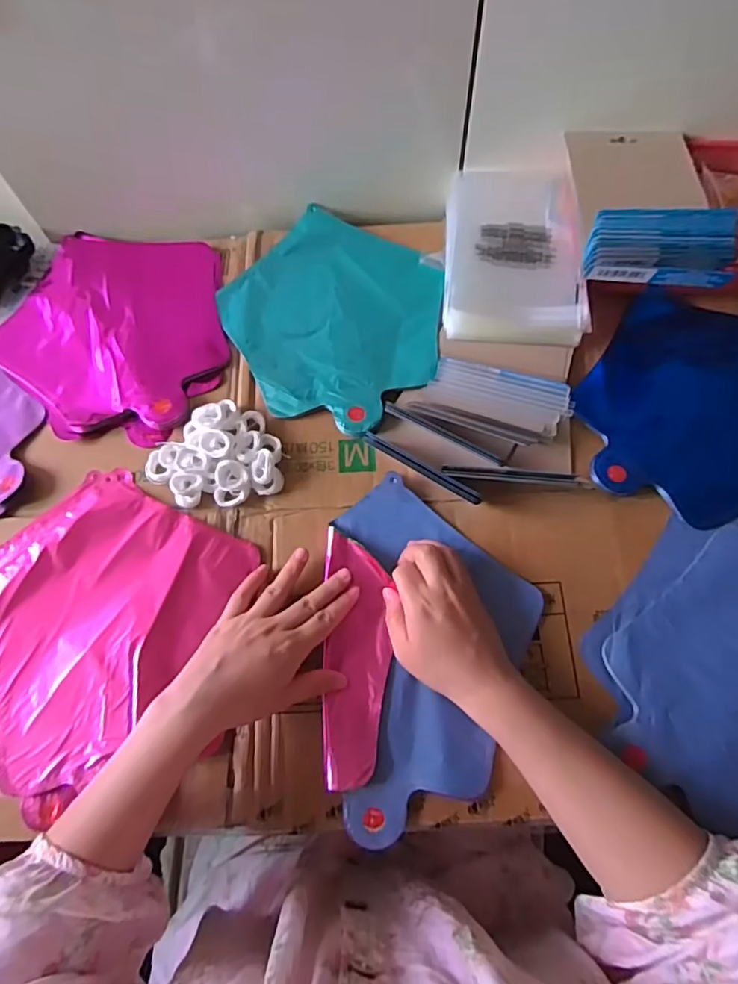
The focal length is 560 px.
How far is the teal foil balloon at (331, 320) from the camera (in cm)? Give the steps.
Edge pixels: (268, 412), (427, 262)
Actual span ≈ 21.6 cm
Span in pixels = √((427 - 268)² + (412 - 262)²) = 219 px
Distance from the camera = focal length × actual span / span in pixels = 560 × 21.6 / 219 = 55.2 cm
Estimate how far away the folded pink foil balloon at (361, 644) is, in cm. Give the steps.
Edge pixels: (355, 541), (353, 790)
Actual span ≈ 19.8 cm
Span in pixels = √((355 - 353)² + (790 - 541)²) = 249 px
Distance from the camera = focal length × actual span / span in pixels = 560 × 19.8 / 249 = 44.5 cm
